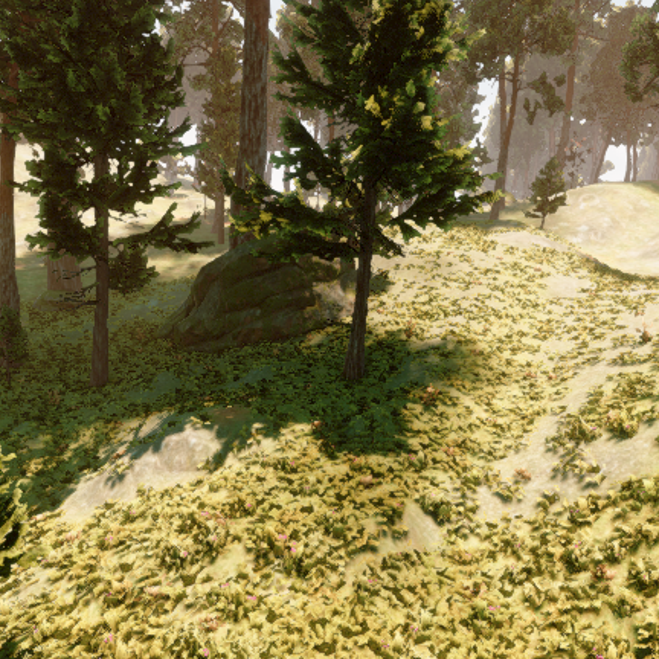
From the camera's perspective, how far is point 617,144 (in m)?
62.4

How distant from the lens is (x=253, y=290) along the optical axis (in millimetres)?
24170

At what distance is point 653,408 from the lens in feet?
38.7

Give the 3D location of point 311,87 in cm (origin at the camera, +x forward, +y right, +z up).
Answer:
(1671, -53, 827)

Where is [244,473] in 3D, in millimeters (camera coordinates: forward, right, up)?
(13755, -2274, -3979)

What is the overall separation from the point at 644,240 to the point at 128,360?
130 feet

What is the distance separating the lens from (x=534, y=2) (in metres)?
33.8

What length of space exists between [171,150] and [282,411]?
13.3m

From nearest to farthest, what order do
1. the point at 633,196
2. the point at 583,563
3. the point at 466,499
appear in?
the point at 583,563, the point at 466,499, the point at 633,196

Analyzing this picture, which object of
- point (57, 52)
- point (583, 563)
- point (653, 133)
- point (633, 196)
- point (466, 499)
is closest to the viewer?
point (583, 563)

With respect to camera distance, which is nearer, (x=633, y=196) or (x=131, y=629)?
(x=131, y=629)

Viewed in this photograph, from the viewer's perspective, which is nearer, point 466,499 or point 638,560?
point 638,560

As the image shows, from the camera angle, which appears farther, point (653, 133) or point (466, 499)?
point (653, 133)

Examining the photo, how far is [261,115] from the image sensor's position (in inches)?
1003

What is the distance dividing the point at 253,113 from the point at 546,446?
21.2 m

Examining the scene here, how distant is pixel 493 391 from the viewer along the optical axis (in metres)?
17.1

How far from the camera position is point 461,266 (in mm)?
27447

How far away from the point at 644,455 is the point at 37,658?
1291 cm

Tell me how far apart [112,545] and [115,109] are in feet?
50.6

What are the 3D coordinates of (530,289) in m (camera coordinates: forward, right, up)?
(24.20, 10.33, 2.07)

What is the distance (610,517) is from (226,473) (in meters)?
9.64

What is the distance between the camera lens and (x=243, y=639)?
862 centimetres

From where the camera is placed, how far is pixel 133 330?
3058cm
